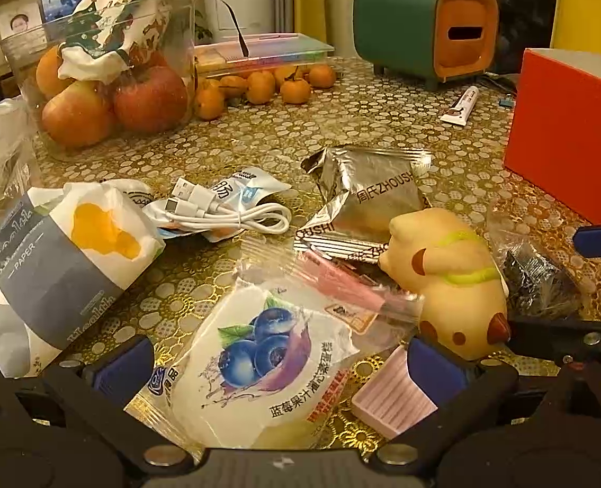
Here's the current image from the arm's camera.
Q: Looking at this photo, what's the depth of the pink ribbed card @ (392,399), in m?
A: About 0.152 meters from the camera.
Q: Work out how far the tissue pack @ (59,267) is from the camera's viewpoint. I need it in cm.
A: About 15.8 centimeters.
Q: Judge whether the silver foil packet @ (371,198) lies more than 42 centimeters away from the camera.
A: no
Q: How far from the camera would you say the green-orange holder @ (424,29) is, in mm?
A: Roughly 412 millimeters from the viewpoint.
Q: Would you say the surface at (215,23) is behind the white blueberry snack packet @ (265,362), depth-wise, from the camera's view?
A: yes
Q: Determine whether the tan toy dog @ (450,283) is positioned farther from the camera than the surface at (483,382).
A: yes
